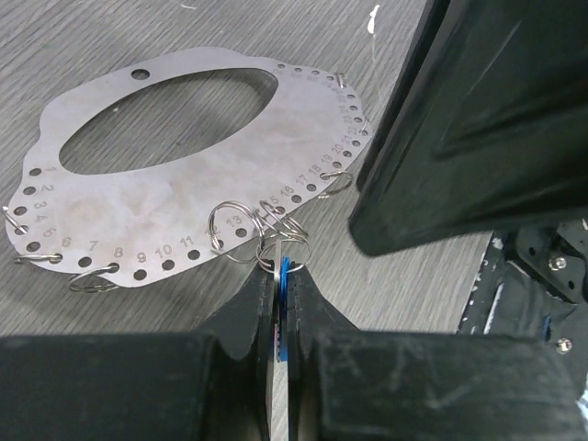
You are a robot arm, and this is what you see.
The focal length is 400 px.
The point at <118, 140> is at a depth of 188 mm.
The point at <547, 271> is at a depth of 272 mm.
The point at <73, 113> is at a depth of 180 mm.
The point at <447, 50> is at a depth of 80 mm.
The point at <246, 150> is at a depth of 176 mm.
The point at <404, 148> is at a depth of 95 mm.
